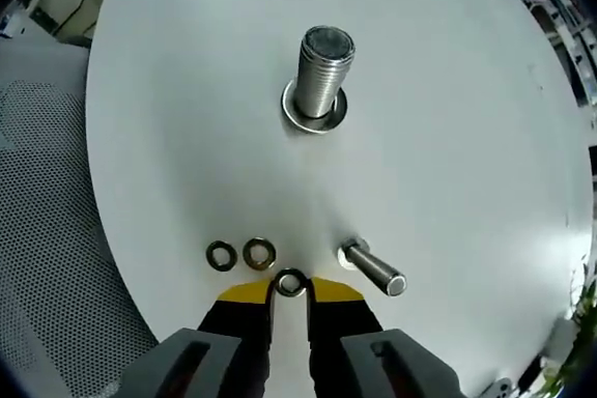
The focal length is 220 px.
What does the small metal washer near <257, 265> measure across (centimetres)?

2

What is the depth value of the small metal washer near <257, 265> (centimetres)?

12

